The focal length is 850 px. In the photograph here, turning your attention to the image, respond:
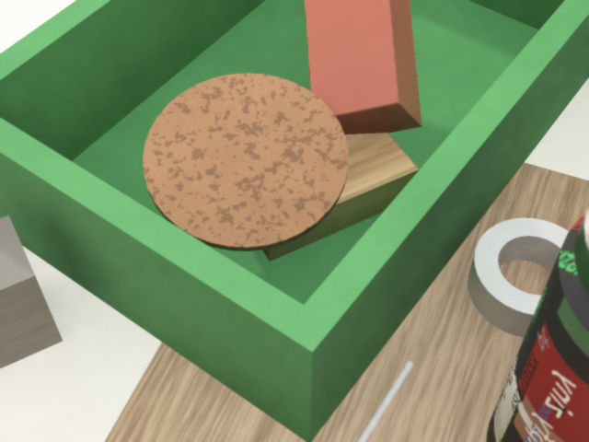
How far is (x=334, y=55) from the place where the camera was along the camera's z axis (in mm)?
393

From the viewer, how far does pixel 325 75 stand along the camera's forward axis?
1.290 ft

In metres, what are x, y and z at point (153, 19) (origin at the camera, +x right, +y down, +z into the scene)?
(-0.072, -0.103, 0.436)

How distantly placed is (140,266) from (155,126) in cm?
7.7

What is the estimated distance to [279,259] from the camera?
0.398 m

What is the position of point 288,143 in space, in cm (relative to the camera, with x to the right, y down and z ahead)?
(-0.3, -3.4, 37.6)

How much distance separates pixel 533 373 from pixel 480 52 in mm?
261

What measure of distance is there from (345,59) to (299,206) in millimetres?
77

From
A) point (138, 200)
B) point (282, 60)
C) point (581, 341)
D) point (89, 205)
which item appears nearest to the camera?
point (581, 341)

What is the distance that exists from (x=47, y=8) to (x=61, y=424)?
0.276 meters

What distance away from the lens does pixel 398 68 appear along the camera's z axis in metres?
0.383

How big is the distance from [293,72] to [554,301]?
0.264 m

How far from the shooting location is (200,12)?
467 millimetres

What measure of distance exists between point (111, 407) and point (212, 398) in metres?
0.042

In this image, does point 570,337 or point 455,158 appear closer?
point 570,337

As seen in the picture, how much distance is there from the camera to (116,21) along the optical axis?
1.356ft

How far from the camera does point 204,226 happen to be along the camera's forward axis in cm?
35.6

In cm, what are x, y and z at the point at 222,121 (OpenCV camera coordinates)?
(-3.2, -4.5, 38.1)

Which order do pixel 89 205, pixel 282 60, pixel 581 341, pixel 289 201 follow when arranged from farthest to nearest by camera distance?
1. pixel 282 60
2. pixel 289 201
3. pixel 89 205
4. pixel 581 341

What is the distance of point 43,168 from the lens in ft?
1.105

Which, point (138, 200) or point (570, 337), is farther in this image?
point (138, 200)

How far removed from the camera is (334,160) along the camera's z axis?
372 millimetres
